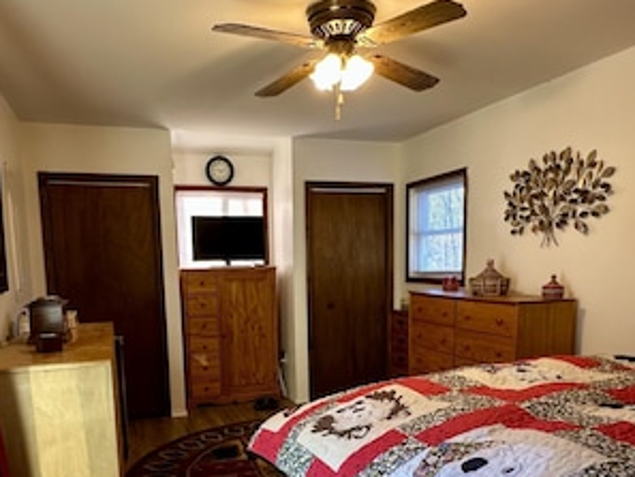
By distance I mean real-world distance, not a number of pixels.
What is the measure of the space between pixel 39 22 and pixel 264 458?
2124 millimetres

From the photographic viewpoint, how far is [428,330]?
408cm

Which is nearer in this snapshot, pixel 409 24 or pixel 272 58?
pixel 409 24

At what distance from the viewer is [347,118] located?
4.38m

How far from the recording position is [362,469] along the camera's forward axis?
4.95 feet

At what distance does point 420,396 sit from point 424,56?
1955 mm

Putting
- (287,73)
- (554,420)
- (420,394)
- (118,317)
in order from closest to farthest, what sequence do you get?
(554,420) < (420,394) < (287,73) < (118,317)

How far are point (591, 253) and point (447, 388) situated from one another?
1712 millimetres

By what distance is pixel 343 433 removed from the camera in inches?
68.8

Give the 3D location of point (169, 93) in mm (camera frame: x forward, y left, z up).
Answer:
(3630, 913, 852)

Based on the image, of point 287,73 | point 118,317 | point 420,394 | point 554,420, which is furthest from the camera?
point 118,317

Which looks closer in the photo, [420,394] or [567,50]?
[420,394]

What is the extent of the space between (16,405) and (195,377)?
2780 millimetres

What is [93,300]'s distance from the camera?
4.47 meters

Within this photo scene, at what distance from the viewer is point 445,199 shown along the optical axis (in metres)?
4.72

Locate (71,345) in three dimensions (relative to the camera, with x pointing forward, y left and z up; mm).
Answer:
(2555, 1159, -515)

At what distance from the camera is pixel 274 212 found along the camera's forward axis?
5.48 m

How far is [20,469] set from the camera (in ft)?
6.51

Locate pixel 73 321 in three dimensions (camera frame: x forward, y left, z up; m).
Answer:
(2.99, 1.33, -0.47)

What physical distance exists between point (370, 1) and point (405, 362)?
3094mm

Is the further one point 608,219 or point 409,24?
point 608,219

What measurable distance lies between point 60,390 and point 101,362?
0.60ft

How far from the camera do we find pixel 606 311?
10.5 feet
